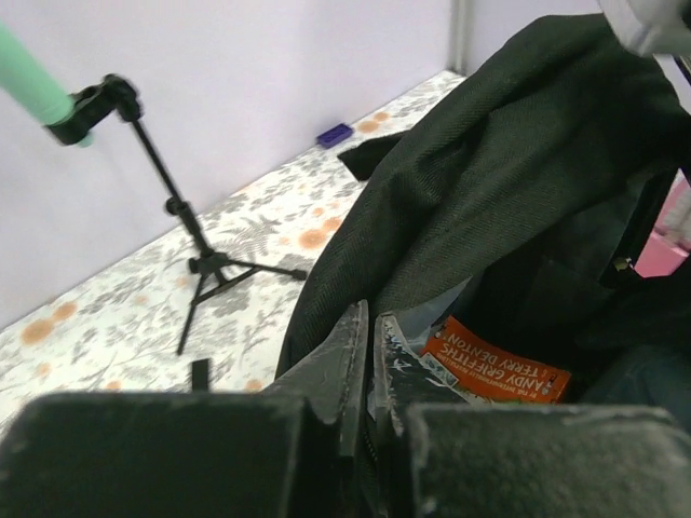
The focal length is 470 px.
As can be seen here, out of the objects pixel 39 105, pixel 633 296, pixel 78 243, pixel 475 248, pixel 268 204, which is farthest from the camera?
pixel 268 204

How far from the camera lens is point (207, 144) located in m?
0.707

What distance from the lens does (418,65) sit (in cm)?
91.5

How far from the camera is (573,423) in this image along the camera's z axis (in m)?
0.032

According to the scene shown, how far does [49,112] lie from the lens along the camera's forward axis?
378mm

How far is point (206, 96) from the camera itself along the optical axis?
66.4 centimetres

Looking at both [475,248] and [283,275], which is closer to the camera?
[475,248]

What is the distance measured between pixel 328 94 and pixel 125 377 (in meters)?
0.541

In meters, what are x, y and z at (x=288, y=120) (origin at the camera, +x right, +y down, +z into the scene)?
(-0.093, -0.231, 0.783)

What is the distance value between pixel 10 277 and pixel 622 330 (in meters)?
0.697

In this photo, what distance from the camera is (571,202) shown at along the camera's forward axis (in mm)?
177

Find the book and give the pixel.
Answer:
(493, 362)

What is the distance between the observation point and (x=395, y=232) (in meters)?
0.167

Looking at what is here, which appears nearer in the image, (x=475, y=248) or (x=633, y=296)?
(x=475, y=248)

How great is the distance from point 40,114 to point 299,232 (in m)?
0.376

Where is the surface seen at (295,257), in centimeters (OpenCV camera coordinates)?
(-7.0, -0.2, 67.2)

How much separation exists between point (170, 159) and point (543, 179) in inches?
24.08

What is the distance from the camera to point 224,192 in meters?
0.776
